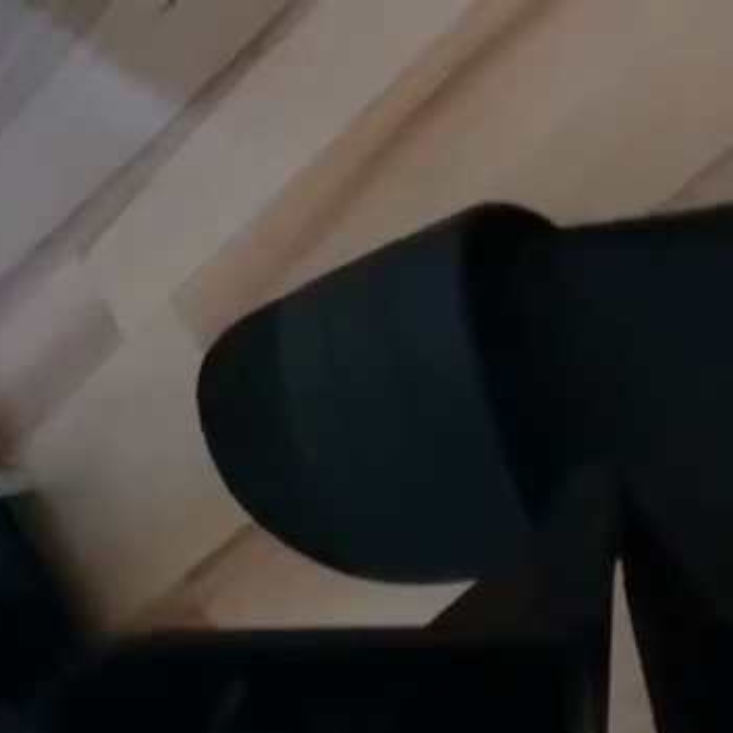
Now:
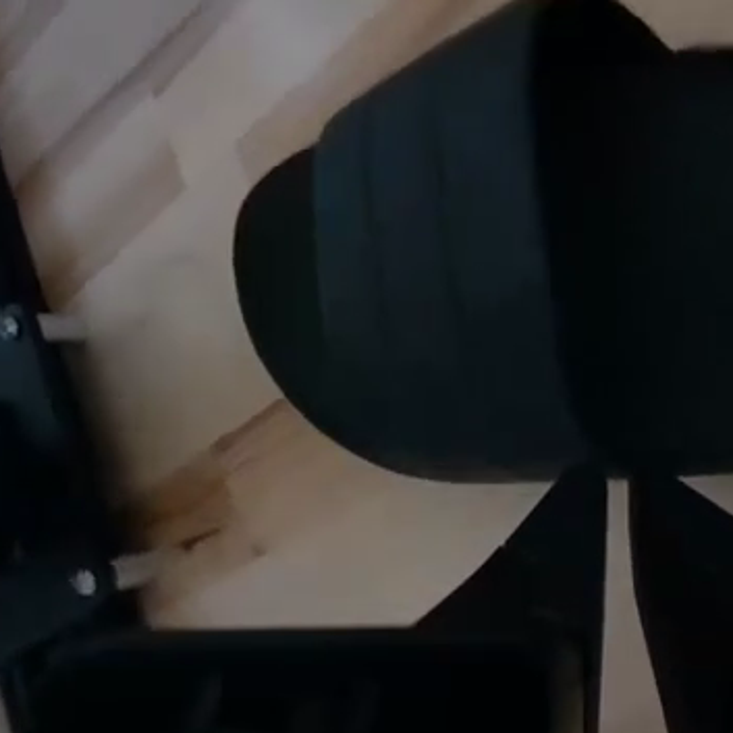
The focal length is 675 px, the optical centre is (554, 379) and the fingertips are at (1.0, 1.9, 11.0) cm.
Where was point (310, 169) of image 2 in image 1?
[274, 331]
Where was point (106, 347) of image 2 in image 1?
[57, 495]
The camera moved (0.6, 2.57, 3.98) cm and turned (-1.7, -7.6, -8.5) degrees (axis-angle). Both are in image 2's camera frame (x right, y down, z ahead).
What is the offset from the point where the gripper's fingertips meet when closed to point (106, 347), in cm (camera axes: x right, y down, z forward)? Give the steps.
Same point in image 1: (57, 495)
Lens distortion: small
With the camera's turn undone = (57, 495) rotated by (1.7, 7.6, 8.5) degrees = (176, 404)
Disparity in x = 176 − 106 = 70 px
Pixels from centre = 176 − 554 = -378 px
Depth = (focal length × move right − pixels from centre × move ahead) / disparity = (675 × 0.6 − (-378) × 3.98) / 70 = (405 − (-1504.44)) / 70 = 1909.44 / 70 = 27.3 cm
Right of the camera ≈ -18.3 cm
Down from the camera ≈ -1.3 cm
Offset = (right, down, depth) − fingertips = (-18.3, -1.3, 27.3) − (1.0, 1.9, 11.0) = (-19.3, -3.2, 16.3) cm
If I closed now, would that point be between the fingertips? no
